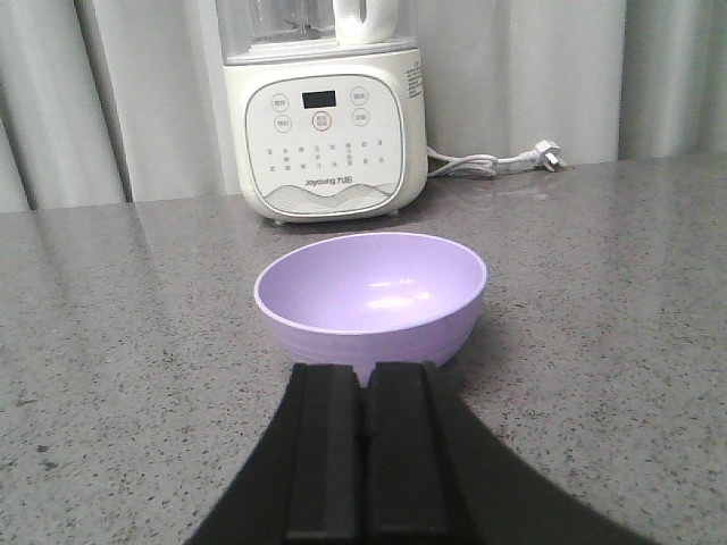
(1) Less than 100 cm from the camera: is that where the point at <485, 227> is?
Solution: Yes
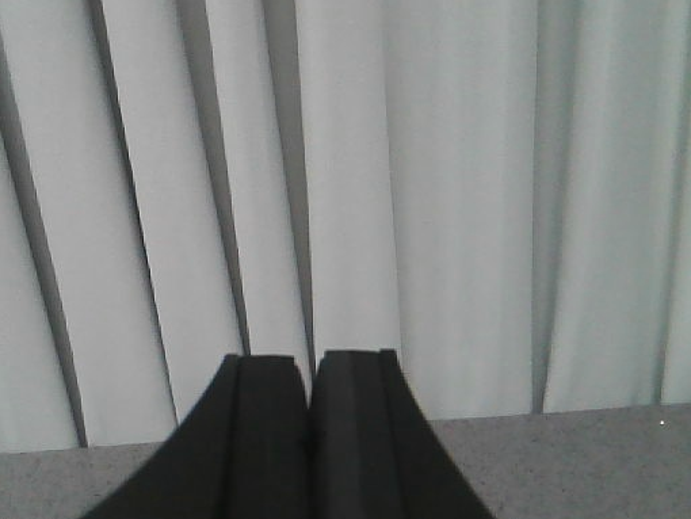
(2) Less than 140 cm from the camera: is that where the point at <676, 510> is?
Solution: Yes
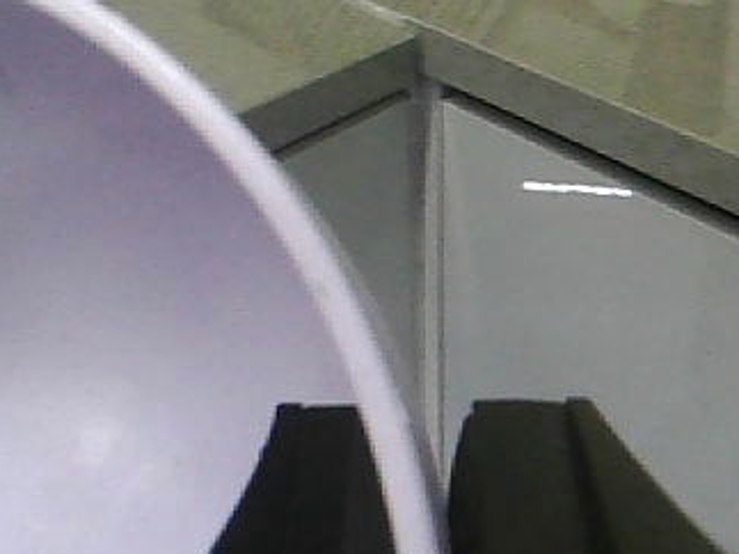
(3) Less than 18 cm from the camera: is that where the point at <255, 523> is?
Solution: Yes
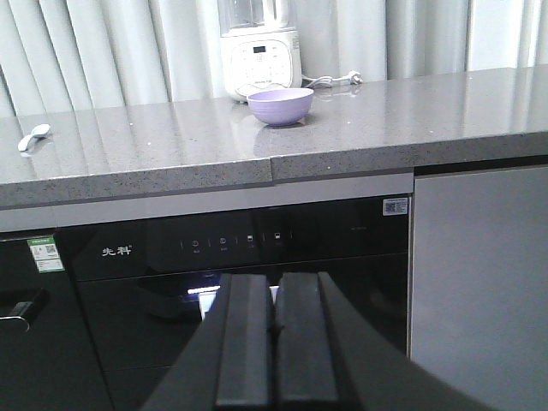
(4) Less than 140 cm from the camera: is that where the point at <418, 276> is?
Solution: Yes
